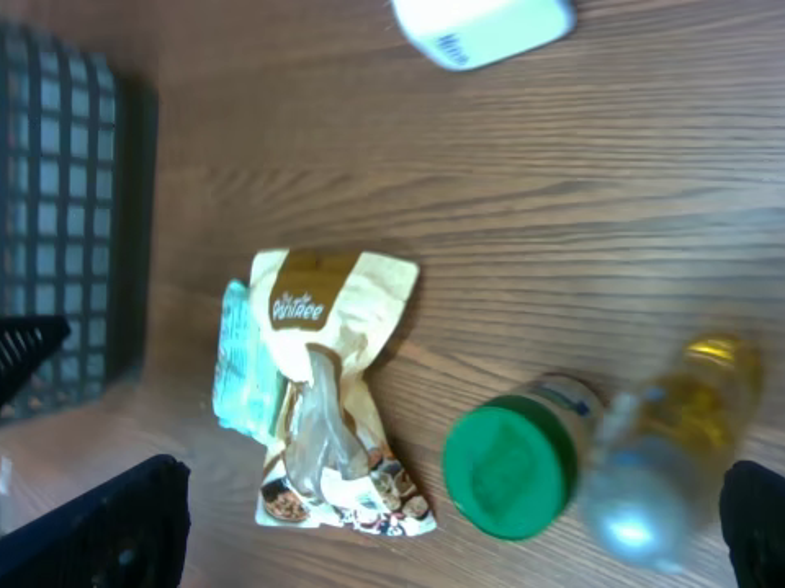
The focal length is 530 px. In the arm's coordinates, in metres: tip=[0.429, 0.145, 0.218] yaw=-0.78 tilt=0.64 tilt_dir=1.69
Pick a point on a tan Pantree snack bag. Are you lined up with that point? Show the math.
Tan Pantree snack bag: pixel (329, 299)
Spot straight below the gripper: (677, 339)
Error right in the image ~ -0.214 m
Error up in the image ~ 0.016 m
Image right, in the arm's axes = (cos(yaw), sin(yaw)) = (cos(-0.78), sin(-0.78)) = (0.711, -0.703)
Image up, in the arm's axes = (-sin(yaw), cos(yaw)) = (0.703, 0.711)
Move = error right * image right + error up * image up = -0.214 * (0.711, -0.703) + 0.016 * (0.703, 0.711) = (-0.141, 0.162) m
Goal = tip + move = (0.429, 0.145) + (-0.141, 0.162) = (0.288, 0.307) m
Distance to move = sqrt((-0.141)**2 + 0.162**2) = 0.215 m
Lined up (within 0.02 m)? 0.215 >= 0.02, so no
